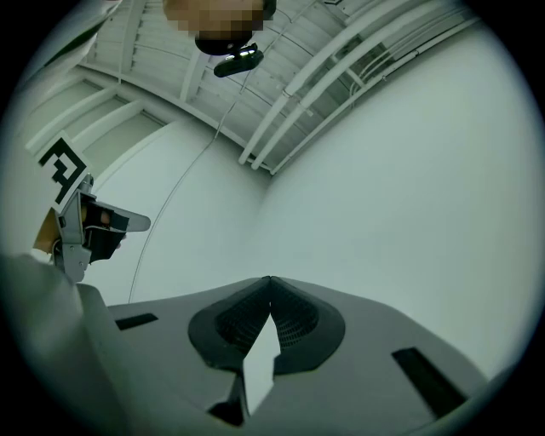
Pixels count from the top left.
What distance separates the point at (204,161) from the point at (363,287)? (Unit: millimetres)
About 1482 mm.

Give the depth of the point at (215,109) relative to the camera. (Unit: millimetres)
About 1191 mm.

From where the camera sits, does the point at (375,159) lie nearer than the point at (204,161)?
Yes.

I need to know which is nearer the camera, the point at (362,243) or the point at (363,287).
The point at (363,287).

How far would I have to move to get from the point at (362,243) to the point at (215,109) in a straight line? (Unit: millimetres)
About 1855 mm.

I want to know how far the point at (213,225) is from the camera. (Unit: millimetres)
About 1018 mm.

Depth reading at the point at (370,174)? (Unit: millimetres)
About 397 mm.

